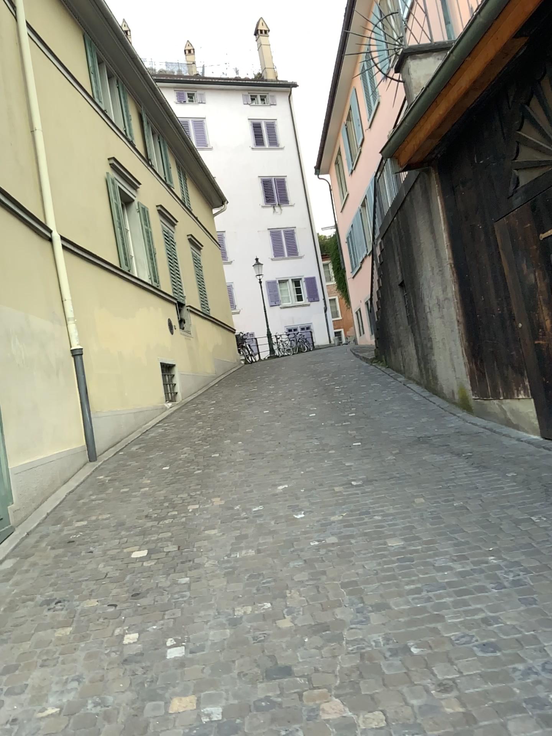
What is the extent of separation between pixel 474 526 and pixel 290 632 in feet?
5.18

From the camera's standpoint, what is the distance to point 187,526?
4.69 meters

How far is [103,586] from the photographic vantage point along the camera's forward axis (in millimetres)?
3693

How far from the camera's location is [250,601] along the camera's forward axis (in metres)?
3.22

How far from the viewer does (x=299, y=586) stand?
3.32m

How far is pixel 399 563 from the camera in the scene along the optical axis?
3453 millimetres

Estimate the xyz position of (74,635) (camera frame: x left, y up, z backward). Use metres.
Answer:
(1.02, -1.35, -3.08)

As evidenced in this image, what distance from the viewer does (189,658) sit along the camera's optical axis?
8.94 ft

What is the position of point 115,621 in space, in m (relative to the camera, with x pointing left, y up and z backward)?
(0.84, -1.33, -3.19)

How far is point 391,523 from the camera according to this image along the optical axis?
4.11 meters

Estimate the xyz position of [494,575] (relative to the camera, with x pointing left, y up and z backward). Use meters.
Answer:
(-1.12, -1.08, -3.16)

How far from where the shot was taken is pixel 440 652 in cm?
252

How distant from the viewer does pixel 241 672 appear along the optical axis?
256 centimetres

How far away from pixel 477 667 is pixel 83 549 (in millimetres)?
3050
